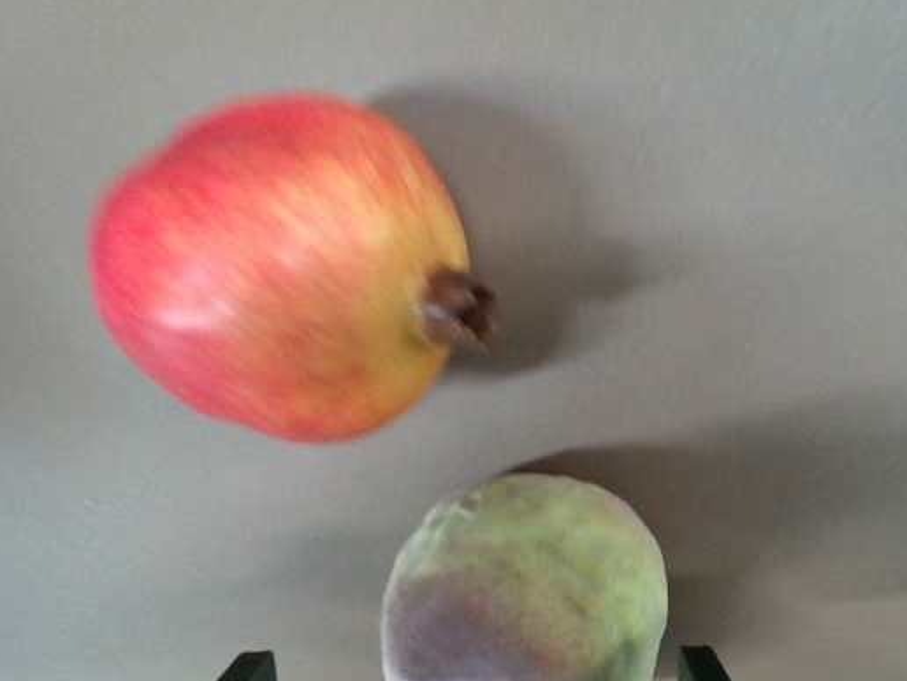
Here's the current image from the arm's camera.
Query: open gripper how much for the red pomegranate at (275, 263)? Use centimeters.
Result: 7.1 cm wide.
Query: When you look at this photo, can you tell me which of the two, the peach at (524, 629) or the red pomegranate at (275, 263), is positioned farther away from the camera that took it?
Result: The peach.
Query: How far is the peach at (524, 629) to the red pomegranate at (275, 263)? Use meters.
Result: About 0.088 m apart.
